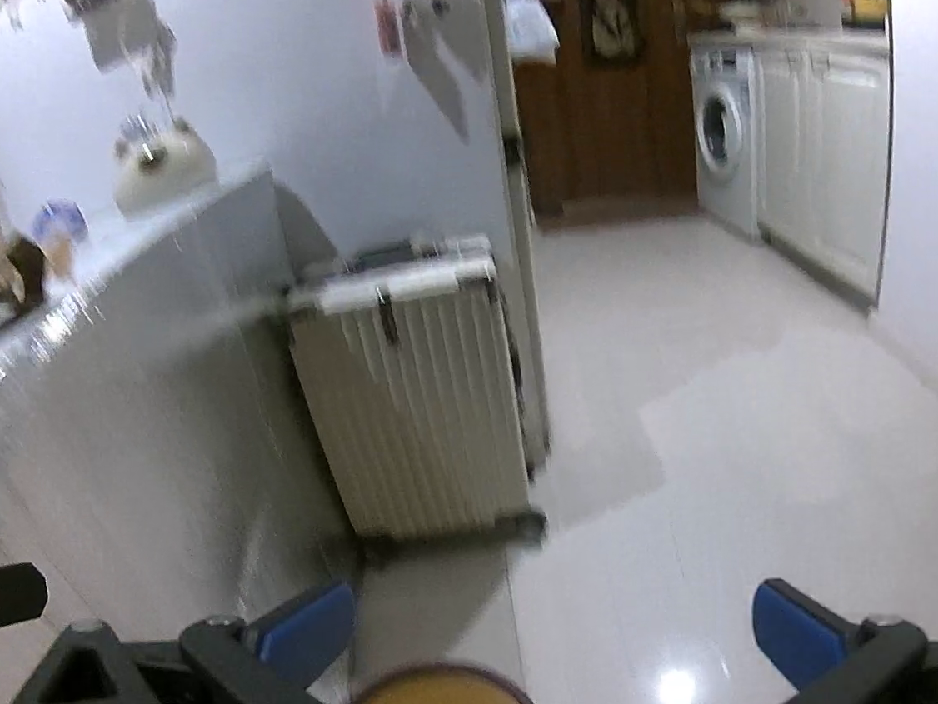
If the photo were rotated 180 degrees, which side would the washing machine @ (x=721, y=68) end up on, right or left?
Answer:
left
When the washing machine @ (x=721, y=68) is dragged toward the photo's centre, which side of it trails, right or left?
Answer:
right
